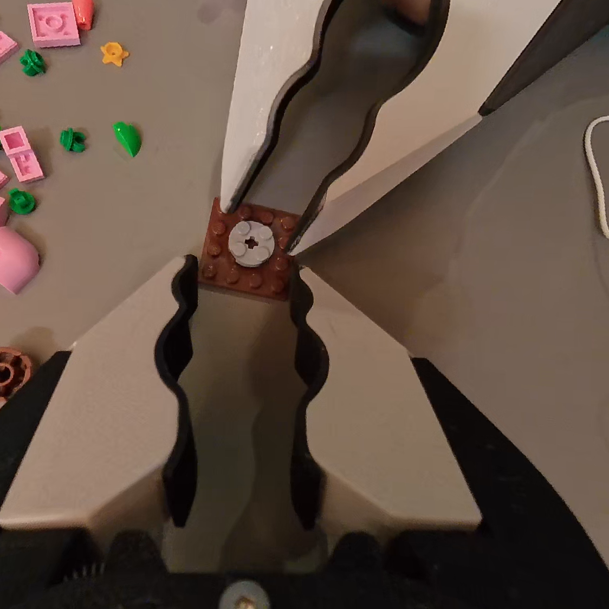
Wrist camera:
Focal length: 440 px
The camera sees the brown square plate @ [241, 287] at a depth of 0.150m.
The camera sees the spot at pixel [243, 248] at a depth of 0.148m.
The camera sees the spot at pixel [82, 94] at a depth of 0.154m.
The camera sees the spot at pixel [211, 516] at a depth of 0.132m.
